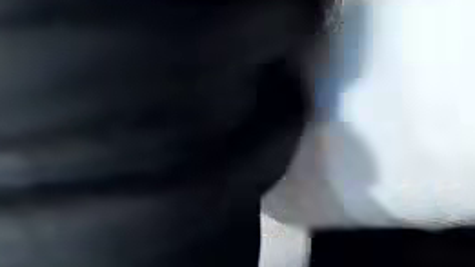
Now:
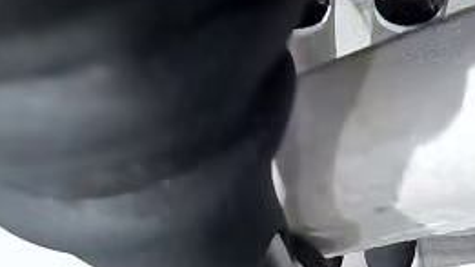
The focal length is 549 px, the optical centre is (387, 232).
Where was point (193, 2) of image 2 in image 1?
on the gripper
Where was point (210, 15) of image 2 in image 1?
on the gripper
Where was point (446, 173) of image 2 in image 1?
moved
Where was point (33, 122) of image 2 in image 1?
moved
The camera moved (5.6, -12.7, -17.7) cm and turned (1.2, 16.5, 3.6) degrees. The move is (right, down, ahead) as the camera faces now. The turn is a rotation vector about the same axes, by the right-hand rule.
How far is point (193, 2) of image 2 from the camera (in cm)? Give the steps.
Match in image 1: it moves with the camera, so can't triangulate
Depth by eye ~ 4.5 cm
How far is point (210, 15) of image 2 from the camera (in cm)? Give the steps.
Match in image 1: it moves with the camera, so can't triangulate
Depth by eye ~ 4.7 cm
